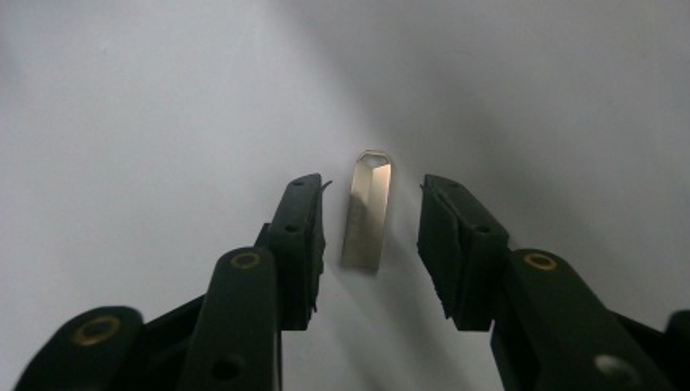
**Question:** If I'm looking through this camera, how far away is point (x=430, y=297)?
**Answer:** 11.1 cm

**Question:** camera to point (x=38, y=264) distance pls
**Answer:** 12.4 cm

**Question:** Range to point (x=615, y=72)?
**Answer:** 11.7 cm

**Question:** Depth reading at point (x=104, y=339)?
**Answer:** 5.3 cm

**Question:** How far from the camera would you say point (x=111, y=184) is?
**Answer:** 12.7 cm

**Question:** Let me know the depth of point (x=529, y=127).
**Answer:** 11.7 cm

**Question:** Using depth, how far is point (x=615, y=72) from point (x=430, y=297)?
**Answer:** 9.7 cm

